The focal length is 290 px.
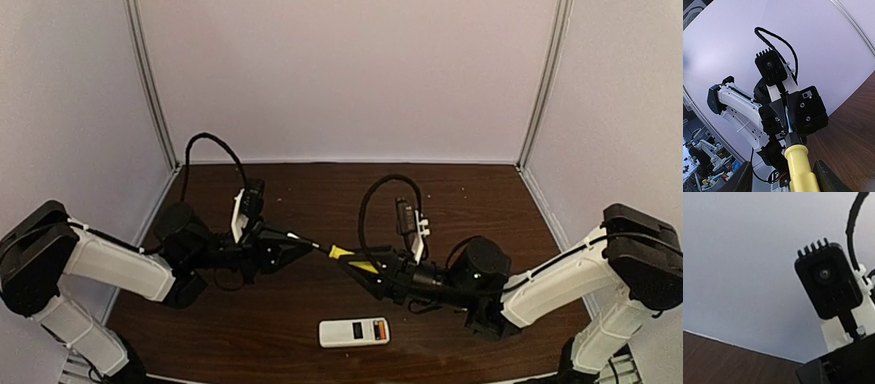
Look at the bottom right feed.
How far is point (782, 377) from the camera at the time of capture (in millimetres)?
630

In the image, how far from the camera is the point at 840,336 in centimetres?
22.3

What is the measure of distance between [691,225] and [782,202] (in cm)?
25.8

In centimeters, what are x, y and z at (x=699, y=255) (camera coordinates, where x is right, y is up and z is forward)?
(-22.1, 8.9, 78.4)

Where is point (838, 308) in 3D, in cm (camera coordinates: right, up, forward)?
(4.3, -1.5, 20.7)

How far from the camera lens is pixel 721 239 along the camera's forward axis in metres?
0.77

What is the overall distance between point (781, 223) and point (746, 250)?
11.1 cm

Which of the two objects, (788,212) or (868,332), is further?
(788,212)

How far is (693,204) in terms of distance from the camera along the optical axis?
0.77 m

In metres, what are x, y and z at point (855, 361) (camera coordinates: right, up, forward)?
(0.053, -0.052, 0.194)

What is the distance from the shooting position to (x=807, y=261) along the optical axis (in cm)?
19.9

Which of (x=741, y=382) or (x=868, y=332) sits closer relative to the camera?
(x=868, y=332)

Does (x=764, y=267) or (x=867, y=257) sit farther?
(x=764, y=267)

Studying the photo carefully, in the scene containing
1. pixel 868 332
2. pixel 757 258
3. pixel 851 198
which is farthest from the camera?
pixel 757 258

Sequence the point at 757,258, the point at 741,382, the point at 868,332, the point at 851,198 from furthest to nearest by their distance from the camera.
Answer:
1. the point at 757,258
2. the point at 851,198
3. the point at 741,382
4. the point at 868,332

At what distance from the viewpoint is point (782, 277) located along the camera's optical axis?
0.76 metres

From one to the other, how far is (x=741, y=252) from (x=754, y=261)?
0.04 metres

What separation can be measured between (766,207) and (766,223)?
0.132 ft

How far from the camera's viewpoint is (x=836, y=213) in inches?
27.91

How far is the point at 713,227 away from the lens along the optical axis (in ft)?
2.51

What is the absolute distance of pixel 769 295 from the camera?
0.77 m

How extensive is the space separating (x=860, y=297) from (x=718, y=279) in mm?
624

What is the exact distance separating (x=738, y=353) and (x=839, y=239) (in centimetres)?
38.1
